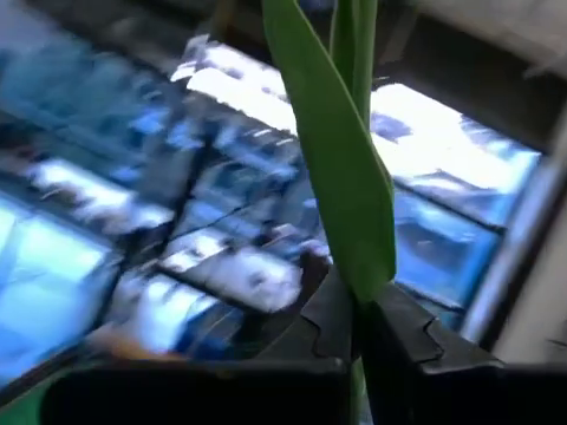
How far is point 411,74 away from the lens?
2.985 m

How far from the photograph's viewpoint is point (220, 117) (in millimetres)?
3156

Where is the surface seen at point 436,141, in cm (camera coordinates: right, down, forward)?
(128.5, -60.0, 310.0)

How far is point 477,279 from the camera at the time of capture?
3215 millimetres

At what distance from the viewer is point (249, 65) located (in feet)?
10.134

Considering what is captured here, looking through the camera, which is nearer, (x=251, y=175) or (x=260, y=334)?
(x=260, y=334)

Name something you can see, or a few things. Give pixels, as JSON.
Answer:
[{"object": "long green leaf", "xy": [345, 201]}]

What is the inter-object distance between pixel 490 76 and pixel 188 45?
95.77 inches

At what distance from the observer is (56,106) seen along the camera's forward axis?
11.169 ft

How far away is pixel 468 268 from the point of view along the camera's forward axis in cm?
324.3

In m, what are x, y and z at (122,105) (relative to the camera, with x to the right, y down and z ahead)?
(-1.321, -0.883, 3.311)

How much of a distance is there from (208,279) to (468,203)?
2.648 metres

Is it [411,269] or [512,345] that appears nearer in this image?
[512,345]

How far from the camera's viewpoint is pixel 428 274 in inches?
131.60

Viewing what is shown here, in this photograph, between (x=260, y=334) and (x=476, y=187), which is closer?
(x=260, y=334)

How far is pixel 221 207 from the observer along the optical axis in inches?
121.40

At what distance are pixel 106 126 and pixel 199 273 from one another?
2611 mm

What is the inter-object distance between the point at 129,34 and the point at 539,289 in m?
3.814
